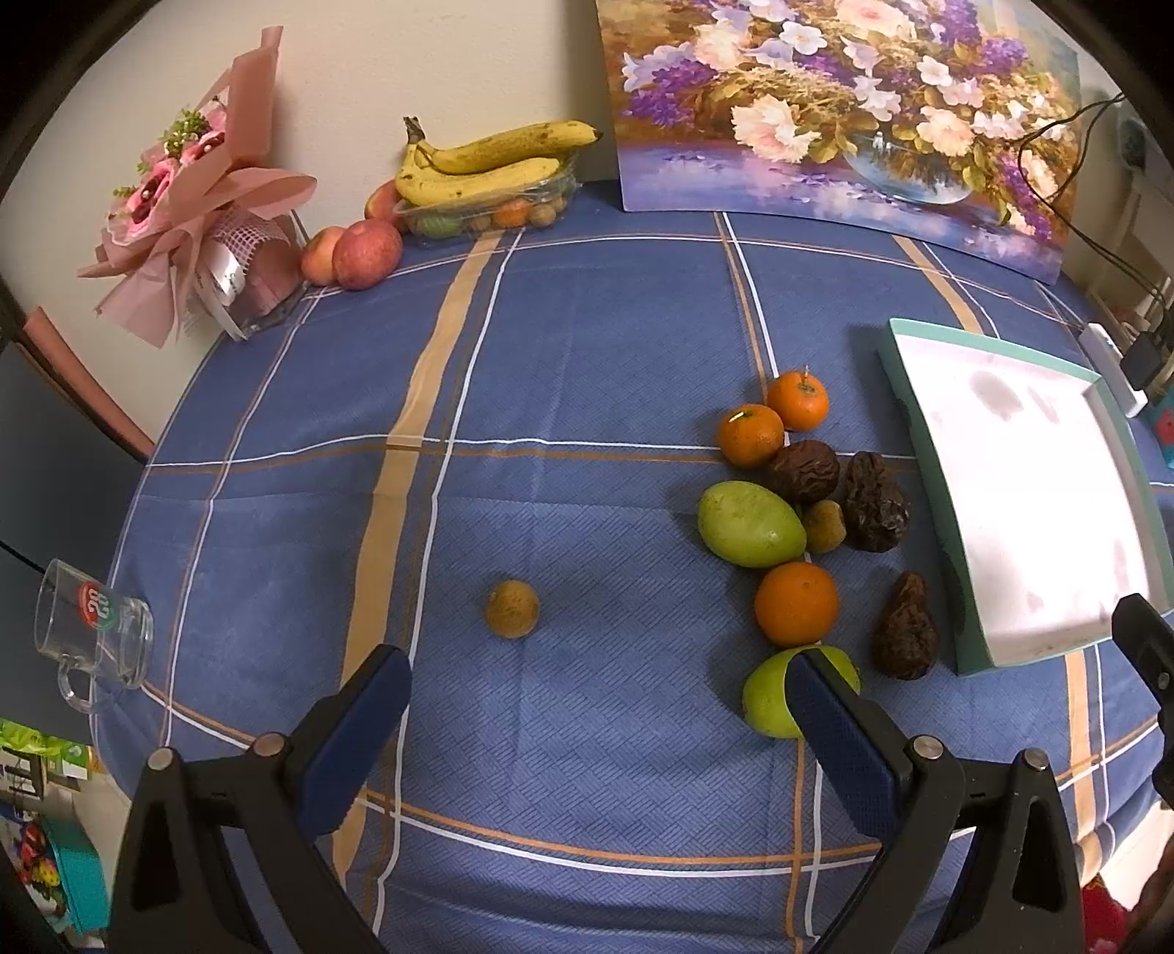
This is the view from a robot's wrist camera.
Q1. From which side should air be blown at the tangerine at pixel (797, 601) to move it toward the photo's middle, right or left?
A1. Right.

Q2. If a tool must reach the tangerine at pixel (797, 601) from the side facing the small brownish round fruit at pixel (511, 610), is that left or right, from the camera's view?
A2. Left.

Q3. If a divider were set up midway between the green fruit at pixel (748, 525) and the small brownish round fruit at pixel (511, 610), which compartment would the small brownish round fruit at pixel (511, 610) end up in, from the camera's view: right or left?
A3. Left.

